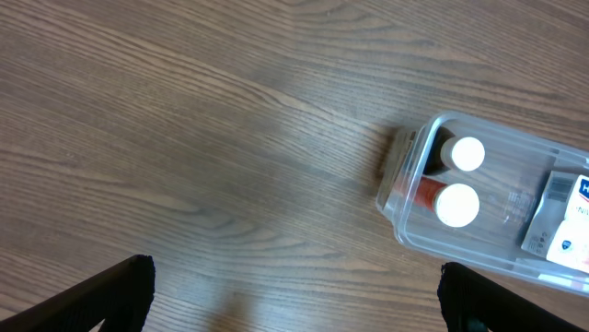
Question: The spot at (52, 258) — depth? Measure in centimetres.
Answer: 35.2 cm from the camera.

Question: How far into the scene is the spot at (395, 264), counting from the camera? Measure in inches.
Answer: The spot at (395, 264) sits about 15.1 in away.

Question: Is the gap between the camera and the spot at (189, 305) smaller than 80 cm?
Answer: yes

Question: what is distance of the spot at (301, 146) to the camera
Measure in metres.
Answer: Its depth is about 0.360 m.

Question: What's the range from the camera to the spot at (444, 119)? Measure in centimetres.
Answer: 26.5 cm, roughly.

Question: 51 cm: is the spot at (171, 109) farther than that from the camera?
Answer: no

